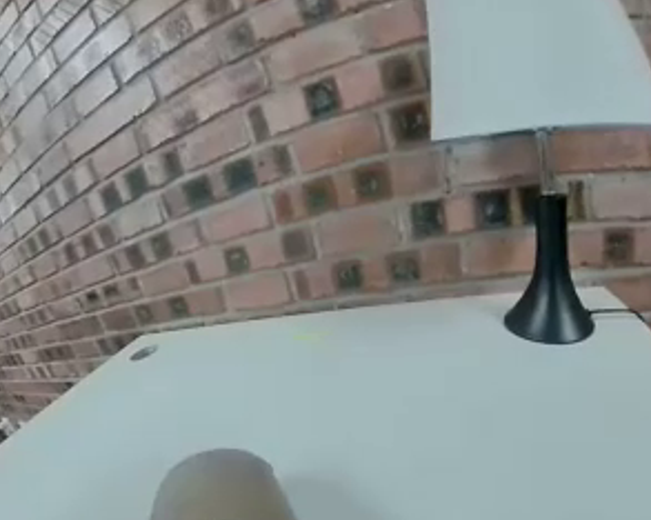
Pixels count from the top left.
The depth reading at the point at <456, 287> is 47.6 centimetres.
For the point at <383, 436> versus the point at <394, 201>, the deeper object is the point at <394, 201>.
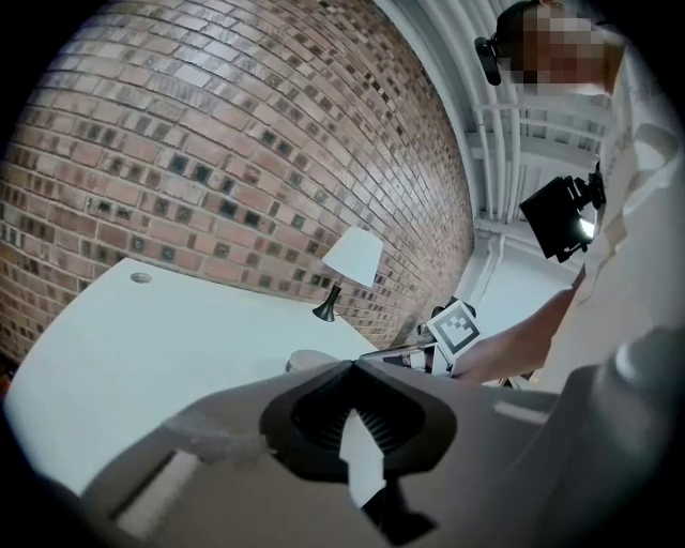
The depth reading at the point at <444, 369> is 18.0 centimetres.
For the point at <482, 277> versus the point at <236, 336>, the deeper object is the point at <482, 277>.
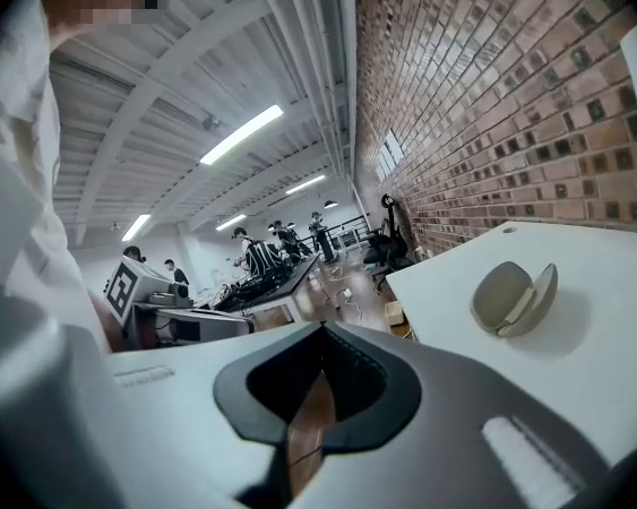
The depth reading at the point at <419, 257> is 194.0 centimetres.
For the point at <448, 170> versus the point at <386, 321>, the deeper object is the point at <386, 321>.
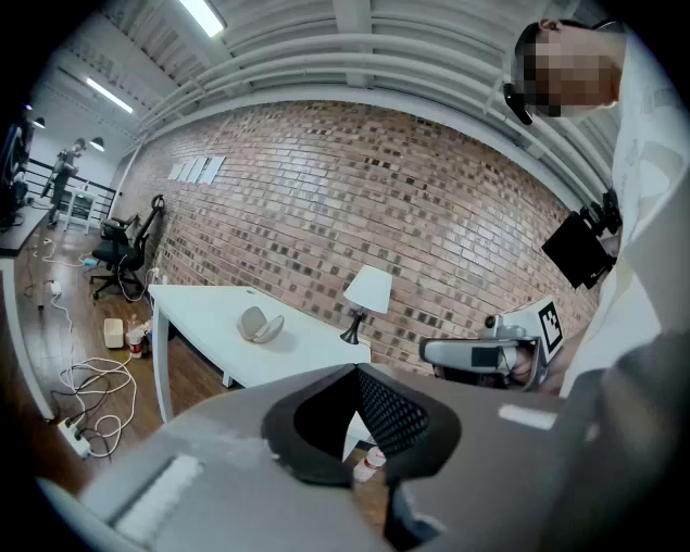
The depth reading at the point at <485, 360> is 12.1 centimetres.
